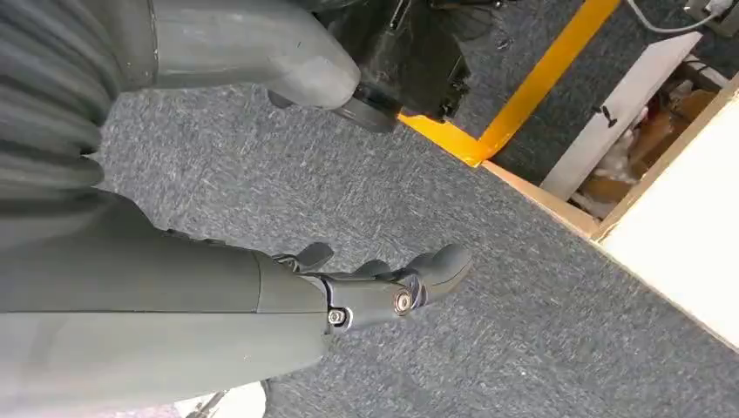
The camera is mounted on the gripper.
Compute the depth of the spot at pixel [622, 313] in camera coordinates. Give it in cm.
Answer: about 74.0 cm
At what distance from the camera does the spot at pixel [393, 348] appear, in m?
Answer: about 0.832 m
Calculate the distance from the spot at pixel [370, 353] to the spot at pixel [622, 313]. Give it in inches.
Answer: about 20.6 in
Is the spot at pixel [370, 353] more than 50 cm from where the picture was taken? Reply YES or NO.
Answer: YES
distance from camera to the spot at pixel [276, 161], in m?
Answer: about 0.789 m
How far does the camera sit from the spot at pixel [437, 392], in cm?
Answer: about 84.1 cm
